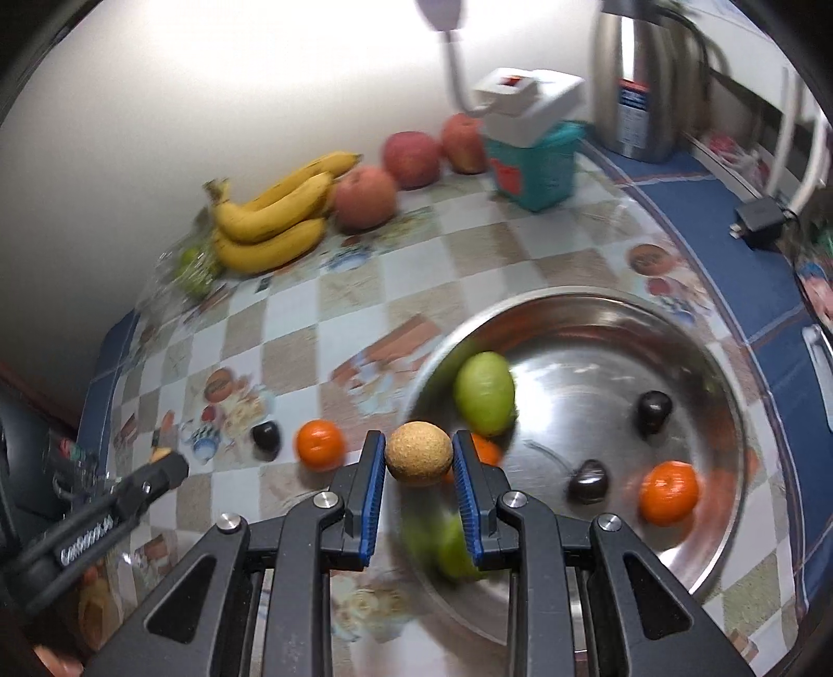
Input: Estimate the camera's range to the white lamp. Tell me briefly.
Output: The camera depth at the white lamp is 18.2 cm.
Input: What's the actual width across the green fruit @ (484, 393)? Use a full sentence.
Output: To fit around the green fruit @ (484, 393), the fingers should spread 3.8 cm.
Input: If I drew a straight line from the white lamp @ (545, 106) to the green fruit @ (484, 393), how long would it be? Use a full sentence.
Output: The green fruit @ (484, 393) lies at a distance from the white lamp of about 23.4 cm.
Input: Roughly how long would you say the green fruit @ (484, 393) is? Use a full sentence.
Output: Measured along its longest side, the green fruit @ (484, 393) is about 5.3 cm.
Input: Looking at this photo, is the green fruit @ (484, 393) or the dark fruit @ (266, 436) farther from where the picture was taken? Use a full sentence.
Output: Of the green fruit @ (484, 393) and the dark fruit @ (266, 436), the camera is farther from the dark fruit.
